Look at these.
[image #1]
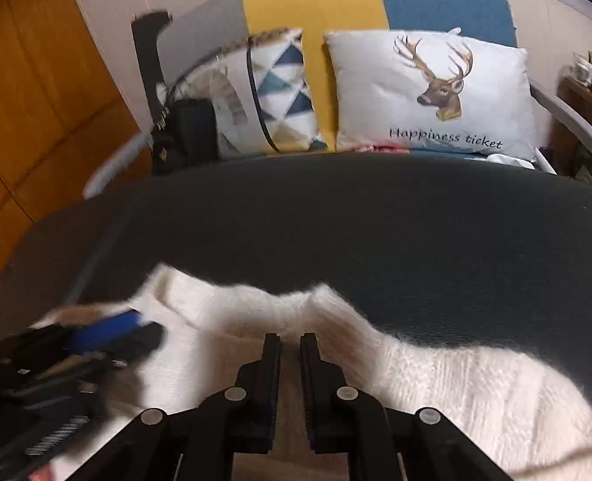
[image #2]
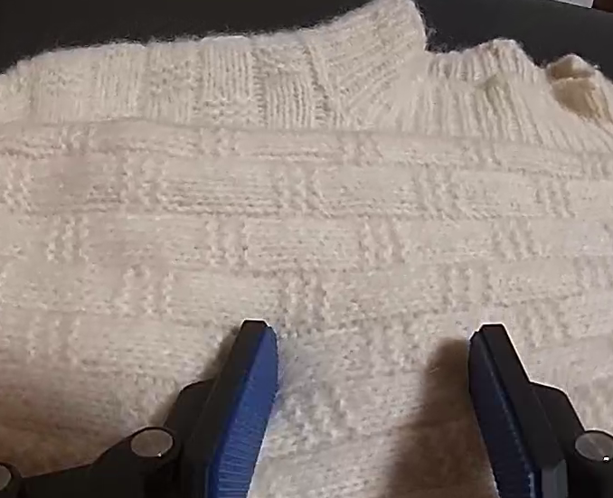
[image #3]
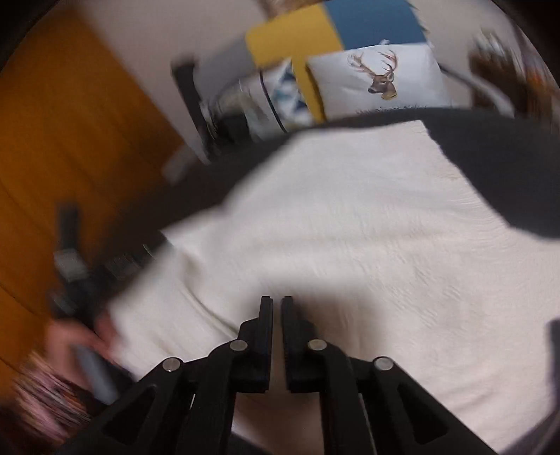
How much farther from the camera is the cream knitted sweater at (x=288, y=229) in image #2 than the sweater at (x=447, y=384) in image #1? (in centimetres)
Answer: 5.2 cm
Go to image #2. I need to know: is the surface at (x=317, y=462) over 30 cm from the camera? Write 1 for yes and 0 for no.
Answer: 0
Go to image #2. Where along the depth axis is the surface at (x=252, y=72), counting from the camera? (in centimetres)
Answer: 18.6 cm
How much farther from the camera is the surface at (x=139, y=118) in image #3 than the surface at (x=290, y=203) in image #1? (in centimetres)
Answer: 96.3 cm
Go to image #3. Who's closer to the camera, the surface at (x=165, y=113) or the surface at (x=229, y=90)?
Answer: The surface at (x=229, y=90)
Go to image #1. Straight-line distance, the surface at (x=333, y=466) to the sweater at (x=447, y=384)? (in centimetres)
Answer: 6.1 cm
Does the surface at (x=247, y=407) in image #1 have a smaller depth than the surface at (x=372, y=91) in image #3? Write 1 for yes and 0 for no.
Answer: 1
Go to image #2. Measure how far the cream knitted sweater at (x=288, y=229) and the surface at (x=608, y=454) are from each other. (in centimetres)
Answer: 9.6 cm
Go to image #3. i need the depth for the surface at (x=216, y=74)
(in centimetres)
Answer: 88.0 cm
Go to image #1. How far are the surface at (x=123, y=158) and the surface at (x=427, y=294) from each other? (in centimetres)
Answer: 84.4 cm
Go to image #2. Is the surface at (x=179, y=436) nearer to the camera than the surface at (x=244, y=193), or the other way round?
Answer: The surface at (x=179, y=436)
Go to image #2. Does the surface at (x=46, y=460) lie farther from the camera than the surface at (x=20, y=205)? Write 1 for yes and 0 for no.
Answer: 0
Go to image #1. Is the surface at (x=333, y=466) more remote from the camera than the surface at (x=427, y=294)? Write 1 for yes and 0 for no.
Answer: 0
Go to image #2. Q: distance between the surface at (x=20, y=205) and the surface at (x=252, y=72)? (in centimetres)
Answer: 9.1 cm
